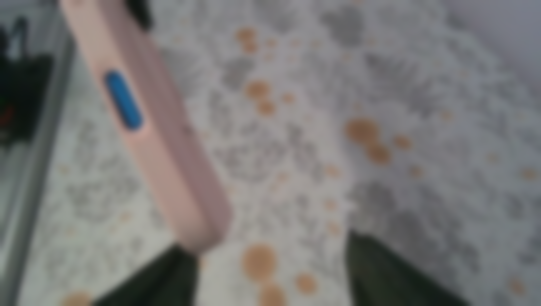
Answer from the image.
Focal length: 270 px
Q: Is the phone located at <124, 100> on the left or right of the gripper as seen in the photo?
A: Left, I think.
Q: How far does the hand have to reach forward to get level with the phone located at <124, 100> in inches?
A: Around 0.3 inches to go.
